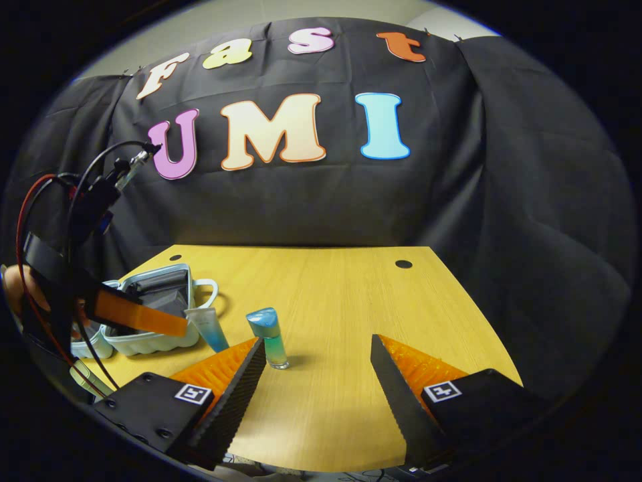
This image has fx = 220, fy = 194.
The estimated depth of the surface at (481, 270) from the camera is 0.72 m.
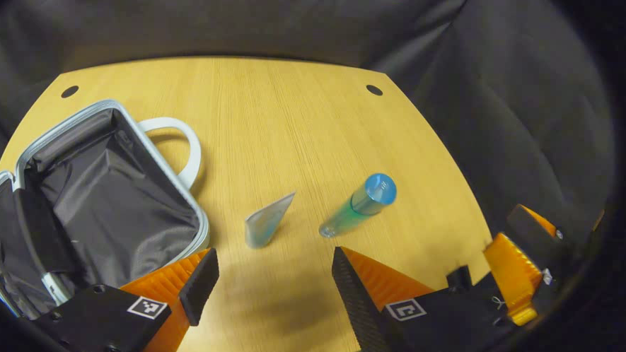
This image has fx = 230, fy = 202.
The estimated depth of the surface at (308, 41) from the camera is 0.49 m.
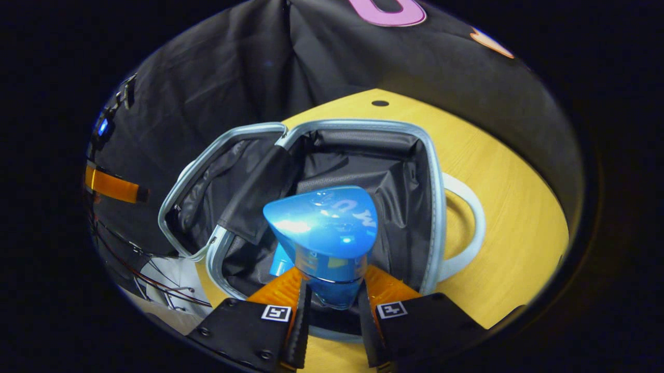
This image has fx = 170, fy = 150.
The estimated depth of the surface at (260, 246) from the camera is 0.20 m.
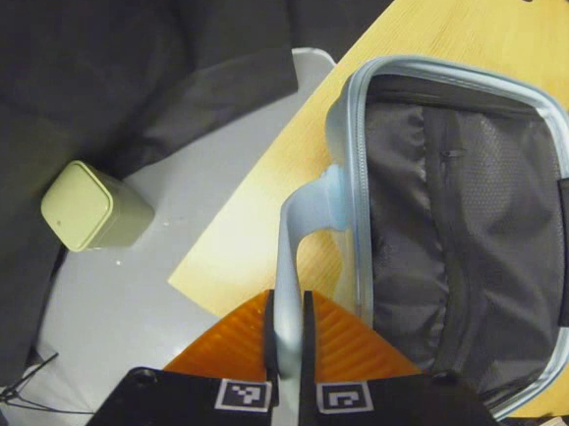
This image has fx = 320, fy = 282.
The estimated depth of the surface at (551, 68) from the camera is 0.26 m.
